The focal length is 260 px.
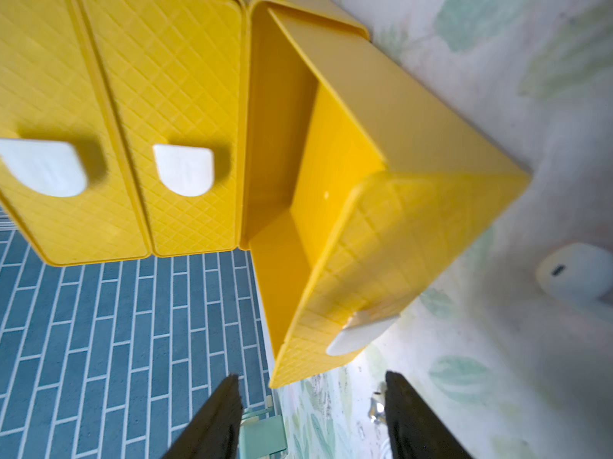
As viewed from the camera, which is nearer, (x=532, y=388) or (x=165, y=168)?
(x=532, y=388)

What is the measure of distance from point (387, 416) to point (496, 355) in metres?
0.049

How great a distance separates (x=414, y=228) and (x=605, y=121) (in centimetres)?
5.5

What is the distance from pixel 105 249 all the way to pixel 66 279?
61.5 cm

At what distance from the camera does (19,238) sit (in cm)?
65.9

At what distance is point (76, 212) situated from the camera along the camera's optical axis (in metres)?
0.182

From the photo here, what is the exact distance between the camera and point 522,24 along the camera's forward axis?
8.9cm

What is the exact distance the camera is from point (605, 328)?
0.072m

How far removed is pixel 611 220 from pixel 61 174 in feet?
0.805

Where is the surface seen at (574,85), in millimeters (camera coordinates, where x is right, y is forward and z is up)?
(78, 77, 39)

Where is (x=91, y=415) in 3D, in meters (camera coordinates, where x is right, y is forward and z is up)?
(-0.441, 0.515, -0.356)

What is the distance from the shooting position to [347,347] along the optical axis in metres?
0.154

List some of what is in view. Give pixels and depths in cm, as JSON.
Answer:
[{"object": "white earbud", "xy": [574, 273], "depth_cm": 7.8}]

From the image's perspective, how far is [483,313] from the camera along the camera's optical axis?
0.104 metres

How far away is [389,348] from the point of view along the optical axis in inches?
6.32

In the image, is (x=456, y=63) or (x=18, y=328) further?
(x=18, y=328)

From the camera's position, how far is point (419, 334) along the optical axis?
0.449 ft

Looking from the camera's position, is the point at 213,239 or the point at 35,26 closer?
the point at 35,26
